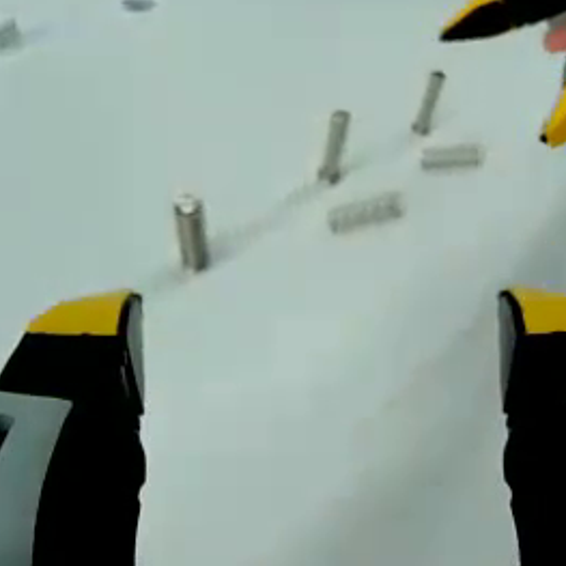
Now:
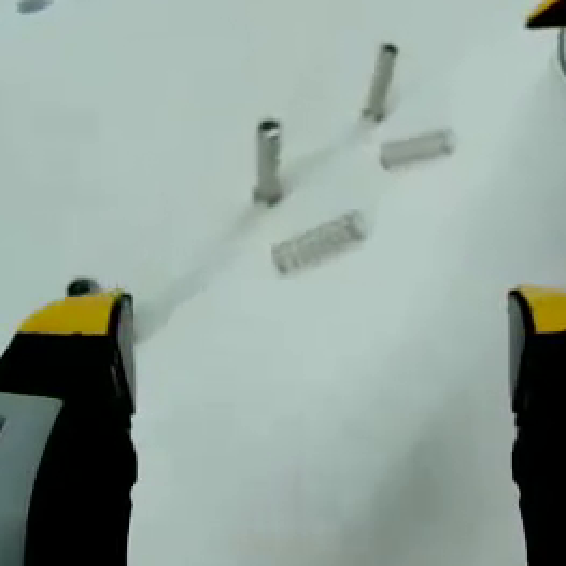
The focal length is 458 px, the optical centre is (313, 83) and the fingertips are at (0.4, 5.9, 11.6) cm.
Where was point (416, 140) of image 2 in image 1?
[452, 150]
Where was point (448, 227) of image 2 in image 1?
[470, 218]
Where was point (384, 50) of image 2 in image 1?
[433, 76]
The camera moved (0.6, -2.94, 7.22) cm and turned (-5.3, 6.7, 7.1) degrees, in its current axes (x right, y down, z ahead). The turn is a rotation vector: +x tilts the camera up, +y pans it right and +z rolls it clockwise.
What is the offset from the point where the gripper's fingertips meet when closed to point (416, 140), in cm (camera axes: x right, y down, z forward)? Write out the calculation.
In image 1: (452, 150)
Lens distortion: small
Without the rotation = (452, 150) rotated by (5.3, -6.7, -7.1) degrees = (399, 92)
Disparity in y = 92 − 140 = -48 px
Pixels from centre = 92 − 83 = 9 px
Depth = (focal length × move down − pixels from centre × move ahead) ÷ disparity = (458 × (-2.94) − 9 × 7.22) ÷ (-48) = (-1346.52 − 64.98) ÷ (-48) = -1411.5 ÷ (-48) = 29.4 cm
Right of the camera ≈ 6.8 cm
Down from the camera ≈ 3.8 cm
Offset = (right, down, depth) − fingertips = (6.8, 3.8, 29.4) − (0.4, 5.9, 11.6) = (6.4, -2.1, 17.8) cm
Is that point where the fingertips would close? no
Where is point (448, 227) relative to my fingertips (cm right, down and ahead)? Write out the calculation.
In image 1: (470, 218)
Lens distortion: large, but it mostly cancels out here
Without the rotation = (470, 218) rotated by (5.3, -6.7, -7.1) degrees = (422, 153)
Disparity in y = 153 − 227 = -74 px
Pixels from centre = 153 − 83 = 70 px
Depth = (focal length × move down − pixels from centre × move ahead) ÷ disparity = (458 × (-2.94) − 70 × 7.22) ÷ (-74) = (-1346.52 − 505.4) ÷ (-74) = -1851.92 ÷ (-74) = 25.0 cm
Right of the camera ≈ 7.9 cm
Down from the camera ≈ 8.4 cm
Offset = (right, down, depth) − fingertips = (7.9, 8.4, 25.0) − (0.4, 5.9, 11.6) = (7.5, 2.5, 13.4) cm
Is that point where the fingertips would close? no
